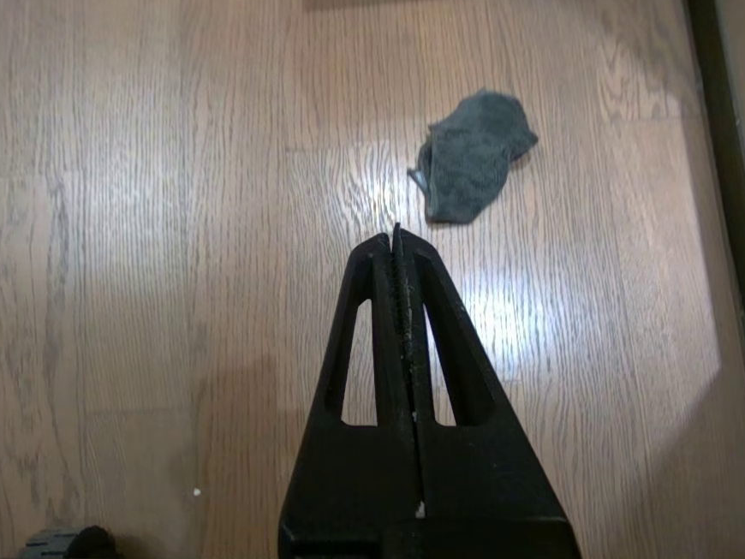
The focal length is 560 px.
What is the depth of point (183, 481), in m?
0.61
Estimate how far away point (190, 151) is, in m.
0.67
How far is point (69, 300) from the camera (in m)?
0.65
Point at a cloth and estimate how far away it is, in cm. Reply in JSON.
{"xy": [470, 169], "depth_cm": 60.8}
